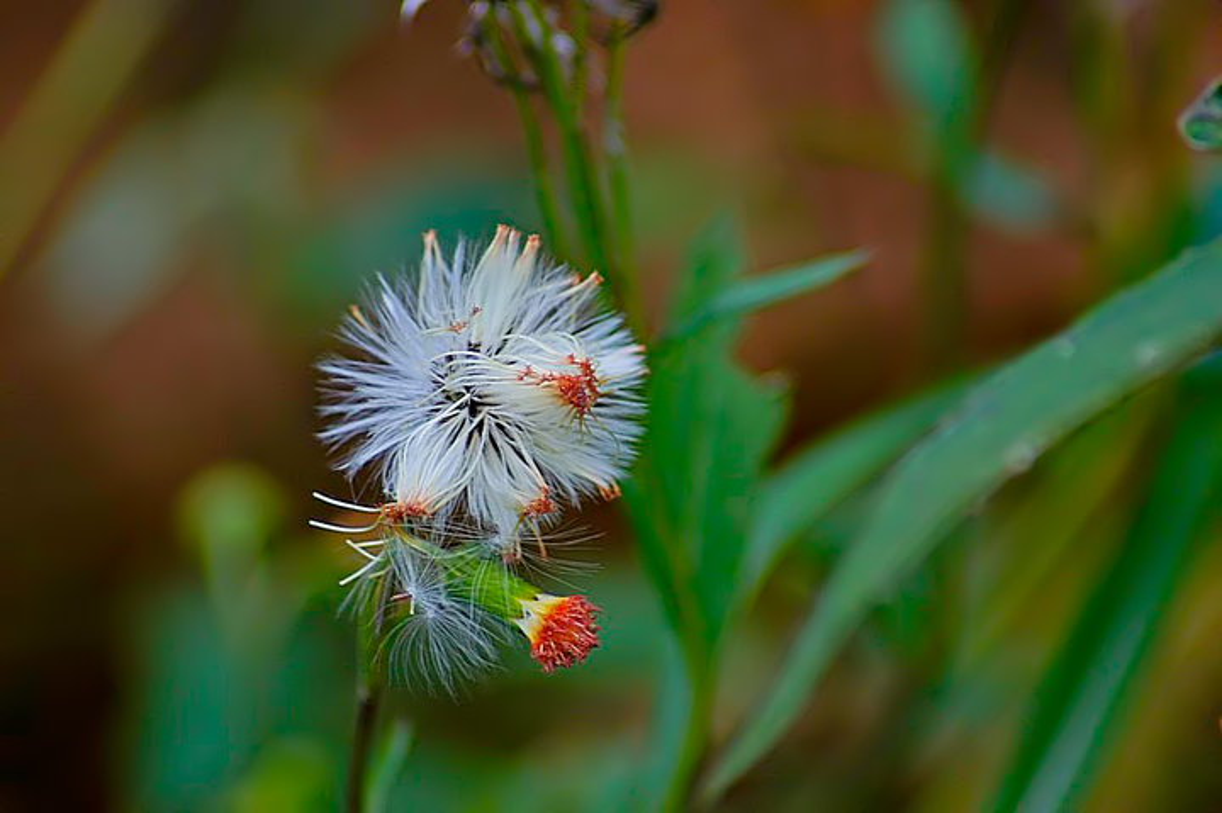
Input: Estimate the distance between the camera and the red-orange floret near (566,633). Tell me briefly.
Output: I'd say 14.7 cm.
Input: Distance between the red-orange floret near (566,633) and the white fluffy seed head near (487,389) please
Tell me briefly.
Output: Somewhere around 2.1 cm.
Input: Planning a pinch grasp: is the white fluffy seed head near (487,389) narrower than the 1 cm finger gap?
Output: No
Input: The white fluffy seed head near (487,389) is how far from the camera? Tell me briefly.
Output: Estimated at 15.6 cm.
